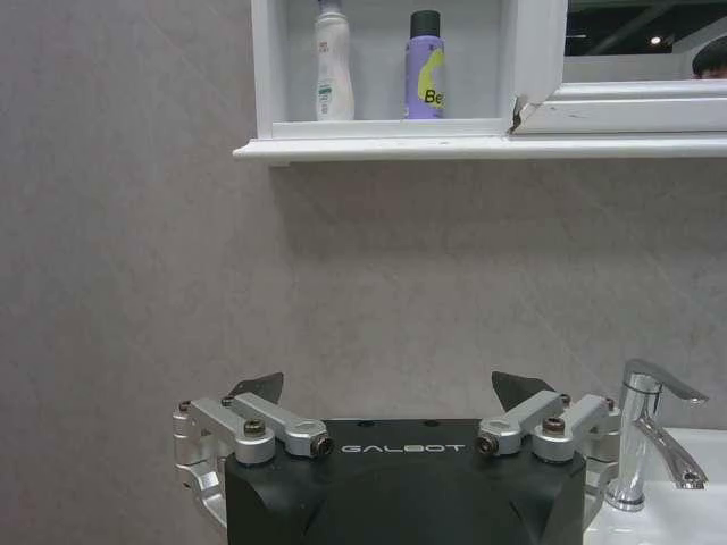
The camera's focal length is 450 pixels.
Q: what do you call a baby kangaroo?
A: a joey
Q: Can you tell how far the black cap near (x=425, y=24) is from the camera (metres)? Tell me briefly.
A: Maybe 0.496 metres.
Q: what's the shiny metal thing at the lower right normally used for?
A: running water into the sink
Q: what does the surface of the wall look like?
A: it's a greyish, stone-like surface with faint mottling and a few pale diagonal streaks.
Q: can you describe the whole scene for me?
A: it looks like a bathroom area with a grey wall and a white cabinet mounted up high, with two bottles on its open shelf. a chrome tap and part of a white basin are at the lower right. a black and silver robot gripper fills the bottom of the view.
Q: Which is the closer of the two, point (x=494, y=296) or point (x=401, y=130)? Tell me briefly.
A: Point (x=401, y=130).
Q: What's nearer the camera in this picture, point (x=259, y=320) or the chrome tap near (x=648, y=437)? Answer in a sentence.
A: The chrome tap near (x=648, y=437) is the nearer one.
Q: Of point (x=623, y=315) and the white bottle near (x=331, y=61), which has the smaller depth? Tell me briefly.
A: The white bottle near (x=331, y=61), it seems.
